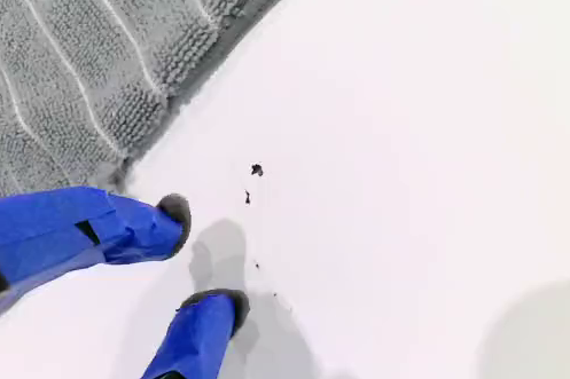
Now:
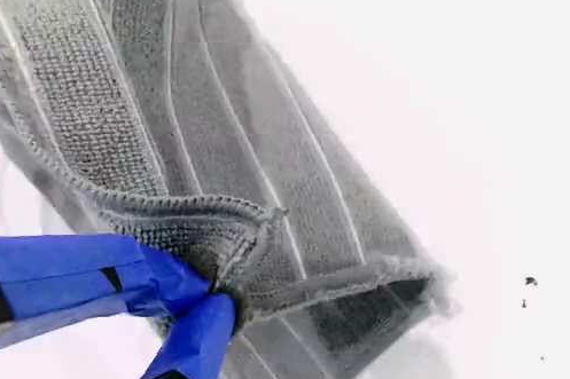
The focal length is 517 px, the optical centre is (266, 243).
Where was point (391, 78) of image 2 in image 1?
out of view
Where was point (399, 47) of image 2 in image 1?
out of view
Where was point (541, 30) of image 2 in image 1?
out of view
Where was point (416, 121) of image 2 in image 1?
out of view
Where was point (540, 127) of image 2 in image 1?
out of view
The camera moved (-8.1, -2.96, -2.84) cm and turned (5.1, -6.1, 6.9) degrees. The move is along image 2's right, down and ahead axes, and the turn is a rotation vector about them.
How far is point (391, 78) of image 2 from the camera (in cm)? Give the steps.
Match in image 1: out of view, so can't triangulate
Estimated depth ≈ 20.7 cm
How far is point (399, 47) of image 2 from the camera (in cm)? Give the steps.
Match in image 1: out of view, so can't triangulate
Estimated depth ≈ 20.5 cm
